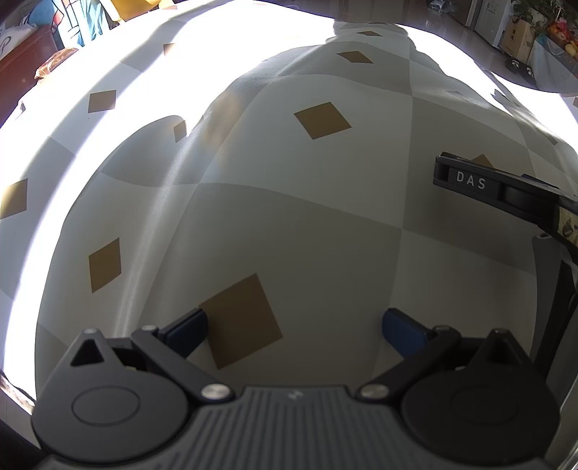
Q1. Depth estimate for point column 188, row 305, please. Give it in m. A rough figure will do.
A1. roughly 0.16 metres

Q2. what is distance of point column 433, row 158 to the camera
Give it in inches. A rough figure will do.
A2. roughly 8 inches

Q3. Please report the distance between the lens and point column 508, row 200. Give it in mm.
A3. roughly 110 millimetres

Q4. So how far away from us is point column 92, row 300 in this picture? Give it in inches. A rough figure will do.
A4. roughly 8 inches

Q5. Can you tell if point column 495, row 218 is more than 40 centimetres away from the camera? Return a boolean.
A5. false

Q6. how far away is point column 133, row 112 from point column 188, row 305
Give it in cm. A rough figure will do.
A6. roughly 30 centimetres

